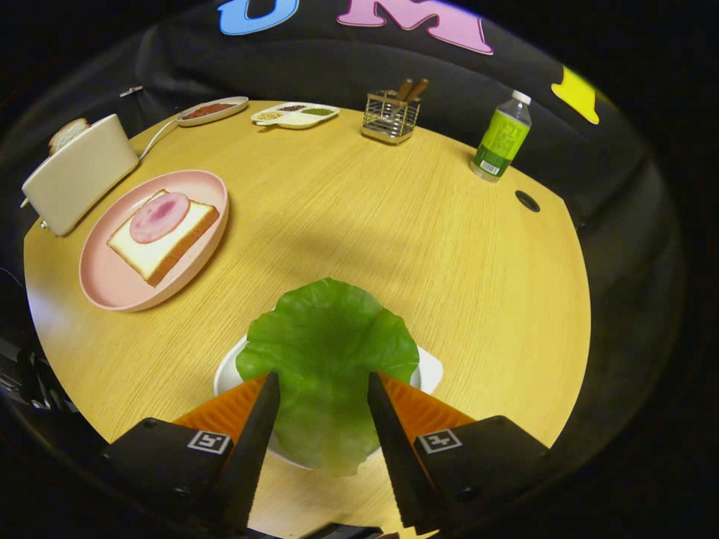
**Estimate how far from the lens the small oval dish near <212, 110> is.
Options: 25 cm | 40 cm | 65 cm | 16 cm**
40 cm

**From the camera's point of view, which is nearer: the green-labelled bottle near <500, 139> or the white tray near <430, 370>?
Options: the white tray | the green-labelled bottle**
the white tray

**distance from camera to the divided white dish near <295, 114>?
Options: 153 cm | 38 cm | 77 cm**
38 cm

